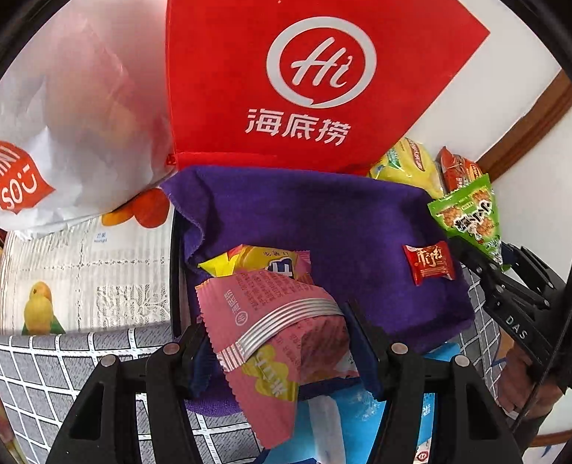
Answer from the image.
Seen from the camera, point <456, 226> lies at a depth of 15.2 centimeters.
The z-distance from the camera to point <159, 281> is 17.9 centimeters.
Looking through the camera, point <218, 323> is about 7.9 centimeters away.
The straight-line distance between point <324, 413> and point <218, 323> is 12.6 centimeters.
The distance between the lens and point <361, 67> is 13.6 centimeters.
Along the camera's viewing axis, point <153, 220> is 20.4 centimeters out.
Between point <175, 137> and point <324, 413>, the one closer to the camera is point <324, 413>.
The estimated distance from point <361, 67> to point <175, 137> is 16.5 centimeters.
